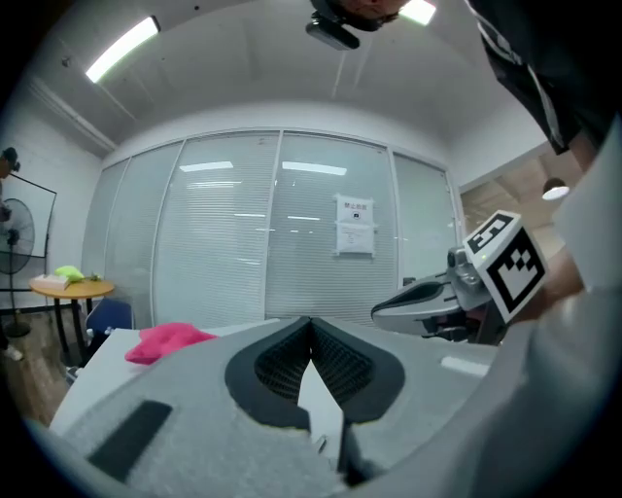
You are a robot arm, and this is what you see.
Operator: Taking depth into account, what's the distance between the spot at 428,172 and the spot at 287,297 in m?
Robot: 2.05 m
Operator: Taking depth into account, what's the distance between the spot at 226,211 and the spot at 364,117 in m?
Robot: 1.81 m
Operator: Taking depth into account, what's the distance between the spot at 203,203 and the spot at 426,175 in m?
Robot: 2.34 m
Operator: Estimate depth: the spot at 287,297. Use m.
Robot: 1.06 m
Operator: Camera distance of the spot at 426,175 in m?
Robot: 1.36 m
